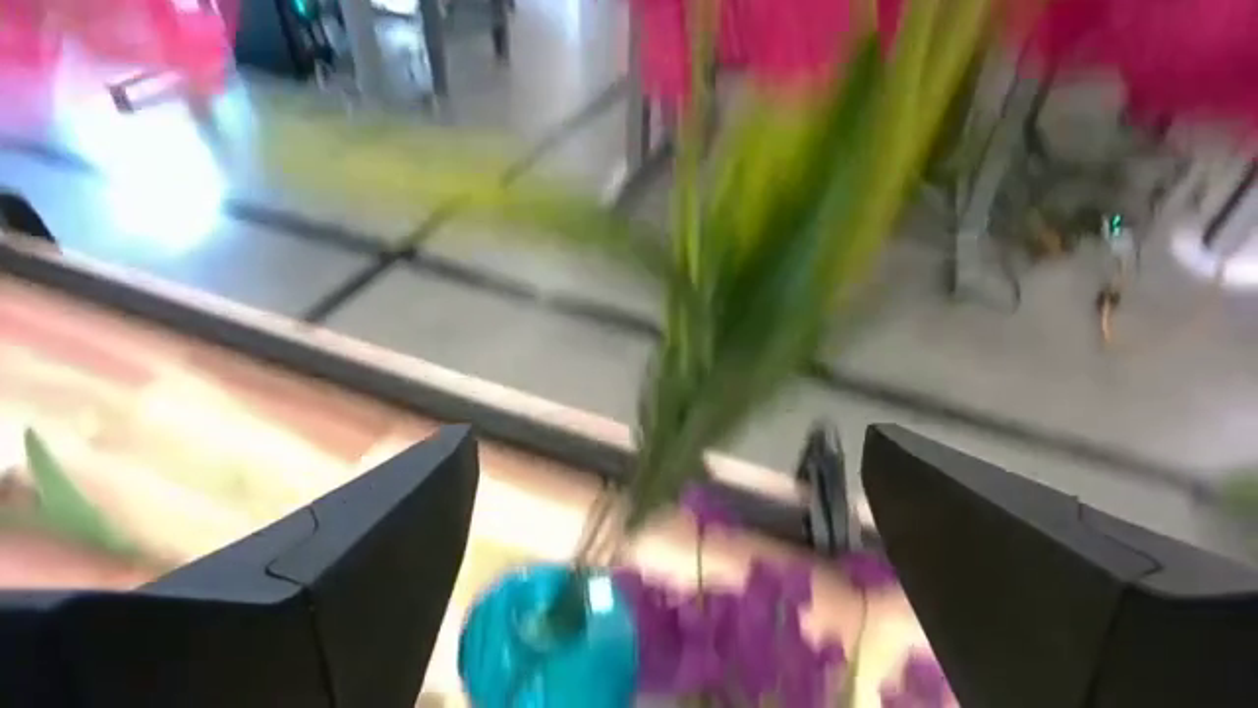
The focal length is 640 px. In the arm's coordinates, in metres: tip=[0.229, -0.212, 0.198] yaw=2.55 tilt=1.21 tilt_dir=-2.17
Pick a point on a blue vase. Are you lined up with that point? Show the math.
Blue vase: pixel (531, 665)
Spot straight below the gripper: below the picture
Error right in the picture: about -0.039 m
Error up in the picture: about 0.016 m
Picture right, in the arm's axes = (cos(yaw), sin(yaw)) = (cos(2.55), sin(2.55)) = (-0.830, 0.558)
Picture up, in the arm's axes = (-sin(yaw), cos(yaw)) = (-0.558, -0.830)
Move = error right * picture right + error up * picture up = -0.039 * (-0.830, 0.558) + 0.016 * (-0.558, -0.830) = (0.023, -0.035) m
Goal = tip + move = (0.229, -0.212) + (0.023, -0.035) = (0.252, -0.247) m
Length of the move = sqrt(0.023^2 + (-0.035)^2) = 0.042 m
Lined up (within 0.02 m)? 0.042 >= 0.02, so no
